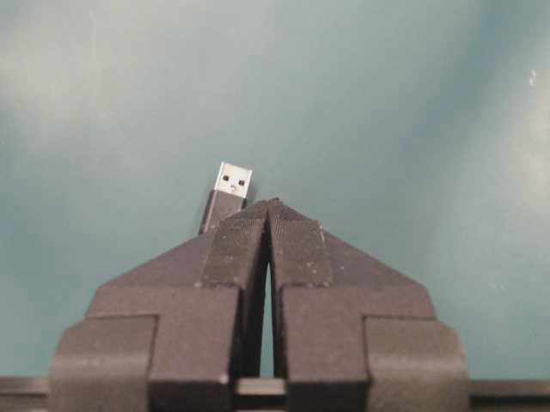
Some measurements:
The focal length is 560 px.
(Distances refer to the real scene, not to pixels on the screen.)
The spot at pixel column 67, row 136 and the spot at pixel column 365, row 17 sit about 15.4 centimeters from each other.
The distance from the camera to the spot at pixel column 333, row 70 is 25.3 centimeters.
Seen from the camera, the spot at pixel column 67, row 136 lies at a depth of 22.9 centimeters.
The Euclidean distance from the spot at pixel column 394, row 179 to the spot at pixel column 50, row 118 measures 14.5 centimeters.
